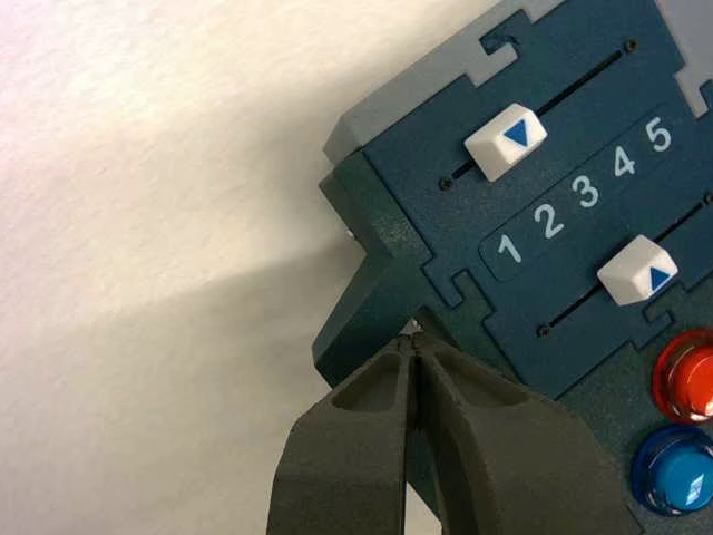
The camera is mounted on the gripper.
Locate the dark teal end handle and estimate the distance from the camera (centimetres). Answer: <364, 313>, 13.7 centimeters
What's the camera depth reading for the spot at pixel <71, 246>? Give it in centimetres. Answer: 20.7 centimeters
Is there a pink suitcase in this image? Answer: no
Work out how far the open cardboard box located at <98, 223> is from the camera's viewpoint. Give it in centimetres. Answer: I can't see the open cardboard box here.
